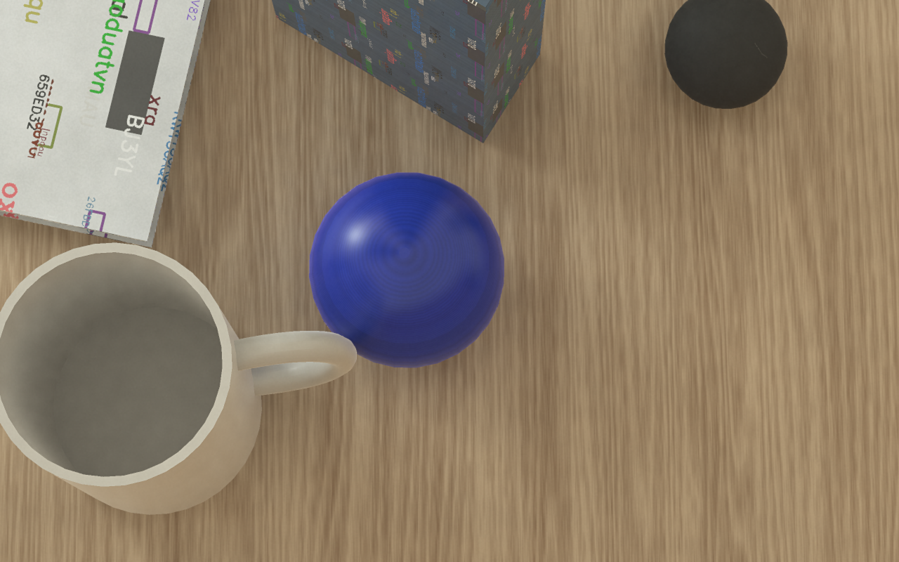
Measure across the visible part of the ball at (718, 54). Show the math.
True size ≈ 4.2 cm
Opposite edges: (664, 54), (786, 54)
Size in pixels = 786 − 664 = 122 px
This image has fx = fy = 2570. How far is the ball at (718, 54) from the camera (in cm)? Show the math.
Depth = focal length × true size ÷ size in pixels = 2570 × 4.2 ÷ 122 = 88.5 cm
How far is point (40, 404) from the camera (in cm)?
87.1
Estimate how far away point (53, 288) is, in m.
0.818
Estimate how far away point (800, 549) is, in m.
0.894
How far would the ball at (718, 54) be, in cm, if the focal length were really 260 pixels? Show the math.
Depth = focal length × true size ÷ size in pixels = 260 × 4.2 ÷ 122 = 9.0 cm
